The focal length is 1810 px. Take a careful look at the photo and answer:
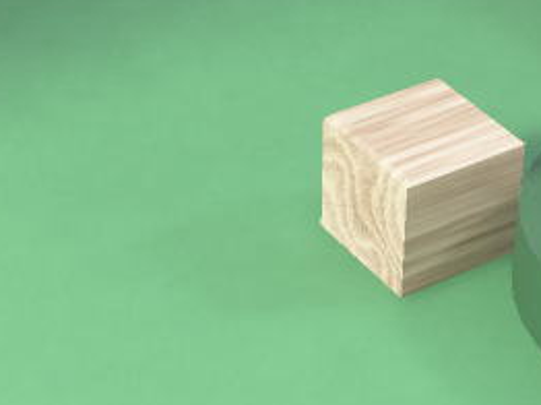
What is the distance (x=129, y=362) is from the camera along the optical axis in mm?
444

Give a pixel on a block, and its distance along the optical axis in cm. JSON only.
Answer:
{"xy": [420, 184], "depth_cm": 44.4}

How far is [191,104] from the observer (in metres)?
0.539

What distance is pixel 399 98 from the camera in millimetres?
473

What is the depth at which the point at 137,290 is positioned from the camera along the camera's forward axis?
467mm
